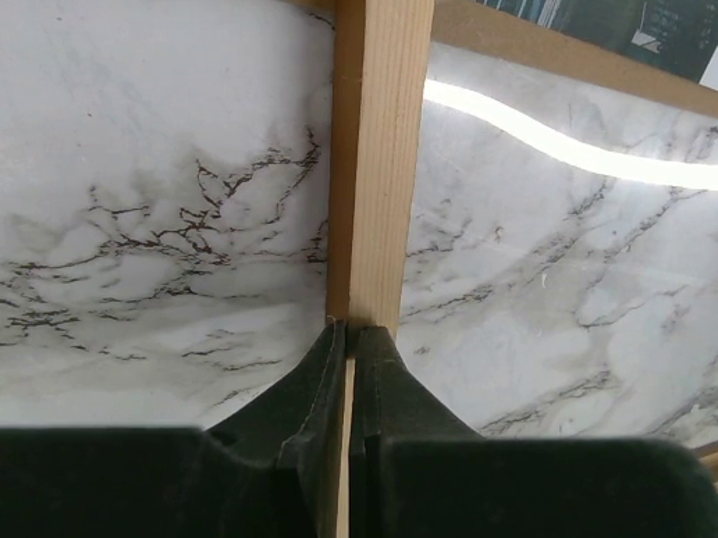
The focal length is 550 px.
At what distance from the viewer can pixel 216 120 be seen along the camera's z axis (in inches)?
5.12

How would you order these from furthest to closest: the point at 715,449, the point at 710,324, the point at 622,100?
the point at 715,449
the point at 710,324
the point at 622,100

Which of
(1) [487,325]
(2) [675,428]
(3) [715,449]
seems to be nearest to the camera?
(1) [487,325]

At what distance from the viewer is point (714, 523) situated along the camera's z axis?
0.030 m

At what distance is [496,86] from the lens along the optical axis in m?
0.149

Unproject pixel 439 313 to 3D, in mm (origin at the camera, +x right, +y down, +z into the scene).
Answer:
(28, 15, 186)

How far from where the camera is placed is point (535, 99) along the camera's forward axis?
0.155m

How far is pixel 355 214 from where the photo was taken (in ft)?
0.437

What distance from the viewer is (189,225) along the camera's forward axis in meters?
0.141

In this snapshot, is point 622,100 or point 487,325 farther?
point 487,325

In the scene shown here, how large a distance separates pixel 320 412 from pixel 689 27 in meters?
0.156

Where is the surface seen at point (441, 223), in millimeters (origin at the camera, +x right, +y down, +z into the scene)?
(26, -14, 167)

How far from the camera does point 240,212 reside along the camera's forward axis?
0.144 meters

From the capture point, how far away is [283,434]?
0.077 meters

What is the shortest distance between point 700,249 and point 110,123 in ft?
0.720

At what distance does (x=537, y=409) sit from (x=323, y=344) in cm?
14.9

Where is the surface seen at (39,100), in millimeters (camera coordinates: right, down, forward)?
(-67, -35, 116)

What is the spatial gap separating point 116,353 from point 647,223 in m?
0.186

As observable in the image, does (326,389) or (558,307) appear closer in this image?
(326,389)

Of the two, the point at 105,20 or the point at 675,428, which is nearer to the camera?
the point at 105,20

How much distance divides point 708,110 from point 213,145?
6.32 inches

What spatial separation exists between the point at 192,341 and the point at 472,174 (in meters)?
0.096

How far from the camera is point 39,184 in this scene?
125mm
